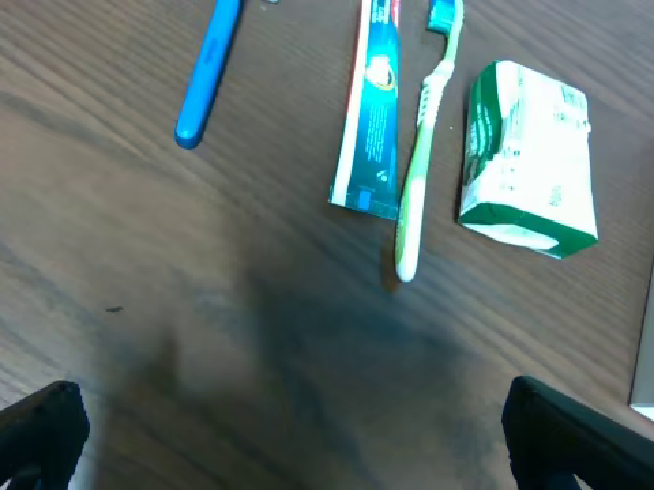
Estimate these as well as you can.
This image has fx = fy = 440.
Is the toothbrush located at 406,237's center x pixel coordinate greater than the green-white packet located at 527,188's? No
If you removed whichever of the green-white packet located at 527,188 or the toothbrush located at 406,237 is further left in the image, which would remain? The green-white packet
